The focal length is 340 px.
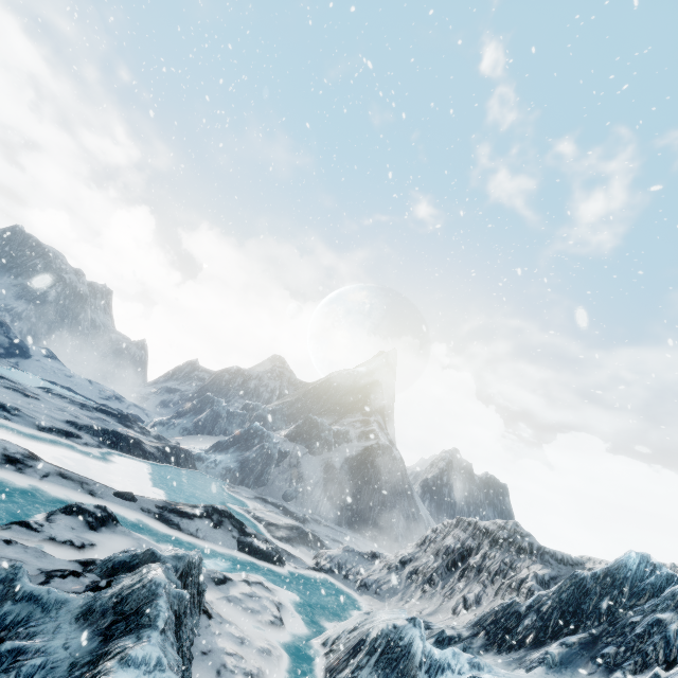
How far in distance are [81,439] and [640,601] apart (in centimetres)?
2411

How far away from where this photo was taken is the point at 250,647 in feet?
21.5

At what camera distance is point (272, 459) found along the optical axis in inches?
1387

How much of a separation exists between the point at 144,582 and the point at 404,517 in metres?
37.4

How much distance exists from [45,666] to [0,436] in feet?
46.5

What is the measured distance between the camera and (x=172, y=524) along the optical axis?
452 inches

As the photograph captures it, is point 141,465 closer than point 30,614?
No

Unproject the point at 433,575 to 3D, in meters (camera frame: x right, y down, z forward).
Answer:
(4.08, 10.18, 14.57)

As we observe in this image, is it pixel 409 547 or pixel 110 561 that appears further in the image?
pixel 409 547

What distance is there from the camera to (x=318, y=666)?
7.35 meters

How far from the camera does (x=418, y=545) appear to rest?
1664cm

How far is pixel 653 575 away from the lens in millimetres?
9883

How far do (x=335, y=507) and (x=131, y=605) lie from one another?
32715mm

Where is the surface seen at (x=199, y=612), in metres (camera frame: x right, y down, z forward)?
(-2.68, 5.27, 6.53)

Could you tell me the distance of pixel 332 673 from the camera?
22.2 feet

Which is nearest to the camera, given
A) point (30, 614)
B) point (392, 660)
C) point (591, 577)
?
point (30, 614)

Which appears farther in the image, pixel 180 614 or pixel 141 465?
pixel 141 465

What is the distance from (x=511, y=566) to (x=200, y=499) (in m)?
16.0

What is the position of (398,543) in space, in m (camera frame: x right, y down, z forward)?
(5.91, 20.26, 33.50)

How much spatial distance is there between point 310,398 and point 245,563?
1933 inches

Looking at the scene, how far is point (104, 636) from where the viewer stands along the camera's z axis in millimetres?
4238

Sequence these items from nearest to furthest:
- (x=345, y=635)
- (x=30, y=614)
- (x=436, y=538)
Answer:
(x=30, y=614) → (x=345, y=635) → (x=436, y=538)

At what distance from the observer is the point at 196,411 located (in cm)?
4669
